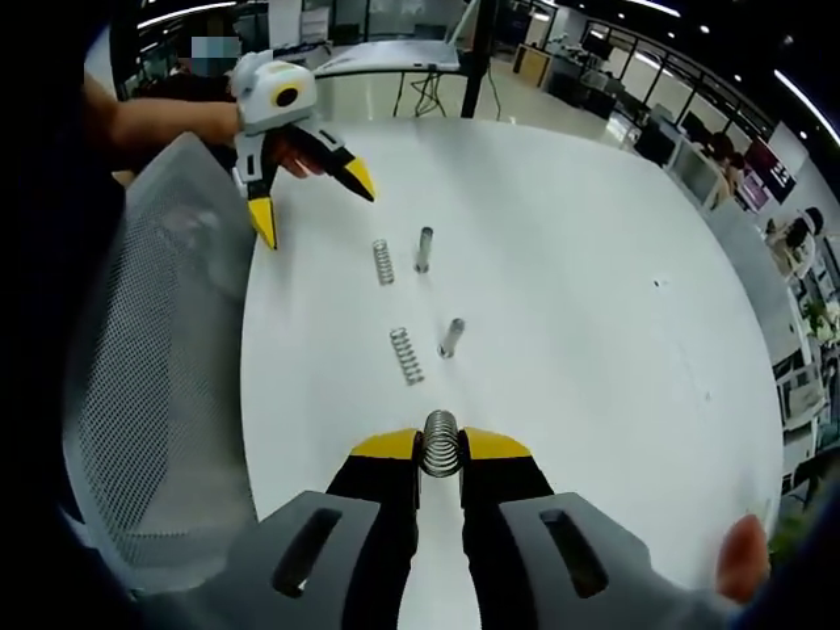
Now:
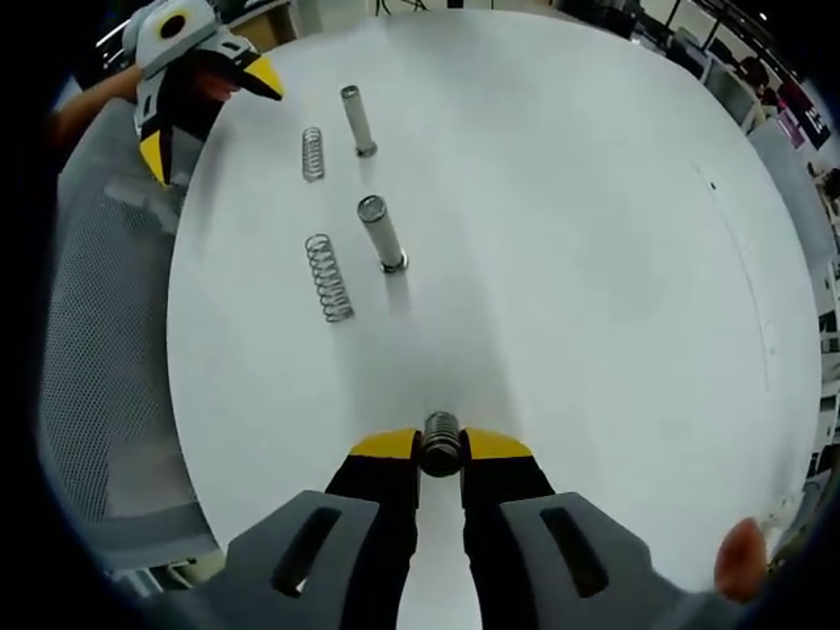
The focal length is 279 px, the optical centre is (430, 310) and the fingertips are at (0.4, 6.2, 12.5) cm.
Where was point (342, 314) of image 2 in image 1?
[417, 380]
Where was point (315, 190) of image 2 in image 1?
[387, 292]
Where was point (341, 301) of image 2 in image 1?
[416, 371]
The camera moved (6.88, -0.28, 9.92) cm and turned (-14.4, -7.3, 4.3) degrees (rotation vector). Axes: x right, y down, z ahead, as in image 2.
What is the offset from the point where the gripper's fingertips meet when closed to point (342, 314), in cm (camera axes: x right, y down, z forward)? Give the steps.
Same point in image 1: (417, 380)
Lens distortion: small
With the camera's turn undone = (417, 380) rotated by (14.4, 7.3, -4.3) degrees = (455, 308)
Shift in x = 455 - 342 = 113 px
Pixels from centre = 455 - 430 = 25 px
Depth = (focal length × move right - pixels from centre × move ahead) / shift = (279 × 6.88 - 25 × 9.92) / 113 = (1919.52 - 248) / 113 = 1671.52 / 113 = 14.8 cm
Right of the camera = (x - centre x) × depth / focal length = (342 - 430) × 14.8 / 279 = -4.7 cm
Down from the camera = (y - centre y) × depth / focal length = (314 - 310) × 14.8 / 279 = 0.2 cm
From the fingertips = (right, down, depth) - fingertips = (-4.7, 0.2, 14.8) - (0.4, 6.2, 12.5) = (-5.1, -6.0, 2.3) cm
Is that point where the fingertips would close? no
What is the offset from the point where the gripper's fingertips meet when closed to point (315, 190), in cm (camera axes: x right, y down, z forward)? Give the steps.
Same point in image 1: (387, 292)
Lens distortion: too large to triangulate
Estimated depth ≈ 17.2 cm
Right of the camera ≈ -8.1 cm
Down from the camera ≈ -8.5 cm
From the fingertips = (right, down, depth) - fingertips = (-8.1, -8.5, 17.2) - (0.4, 6.2, 12.5) = (-8.5, -14.7, 4.7) cm
Is that point where the fingertips would close? no
